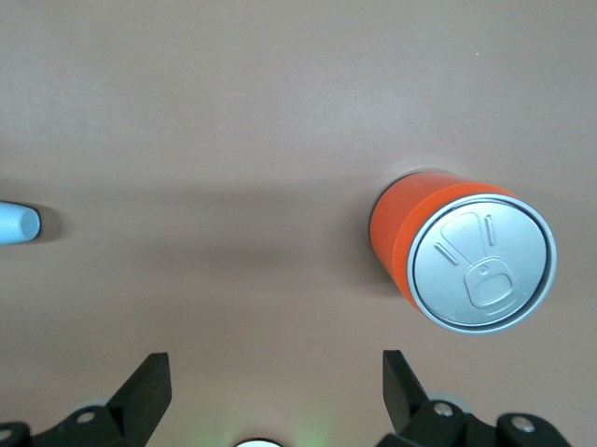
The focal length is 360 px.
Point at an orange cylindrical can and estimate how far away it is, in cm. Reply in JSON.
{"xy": [444, 228], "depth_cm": 38.7}
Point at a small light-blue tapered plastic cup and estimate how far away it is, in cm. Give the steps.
Position in the image: (20, 221)
Edge pixels: (20, 205), (20, 241)
Size in the image = 241 - 205 = 36 px
True size ≈ 5.8 cm
Distance from the camera = focal length * true size / size in the image = 360 * 5.8 / 36 = 58.0 cm
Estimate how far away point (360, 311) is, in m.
0.634
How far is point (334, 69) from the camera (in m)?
0.549
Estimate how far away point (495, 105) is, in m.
0.551
